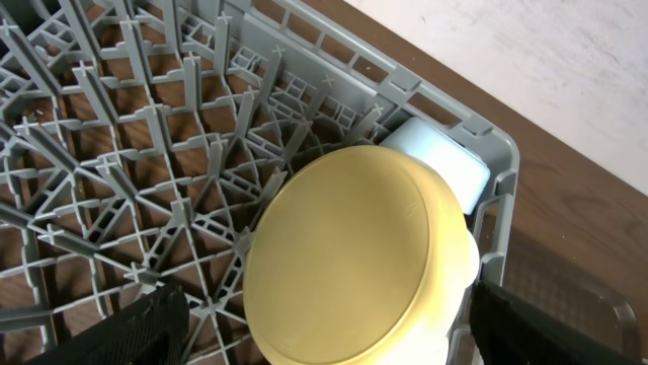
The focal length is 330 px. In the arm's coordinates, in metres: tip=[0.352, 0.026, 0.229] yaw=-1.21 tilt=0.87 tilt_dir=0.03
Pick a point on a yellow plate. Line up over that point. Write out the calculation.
Yellow plate: at (358, 260)
Where the gripper would land: (240, 302)
Error right in the picture ~ 0.061 m
Error up in the picture ~ 0.026 m
Picture right, in the arm's axes = (cos(yaw), sin(yaw)) = (cos(-1.21), sin(-1.21)) = (0.353, -0.936)
Picture up, in the arm's axes = (-sin(yaw), cos(yaw)) = (0.936, 0.353)
Move = error right * picture right + error up * picture up = 0.061 * (0.353, -0.936) + 0.026 * (0.936, 0.353) = (0.046, -0.048) m
New position = tip + move = (0.352, 0.026) + (0.046, -0.048) = (0.398, -0.022) m
Length of the move = sqrt(0.046**2 + (-0.048)**2) = 0.066 m
Lined up before the move (within 0.02 m)? 0.066 >= 0.02, so no
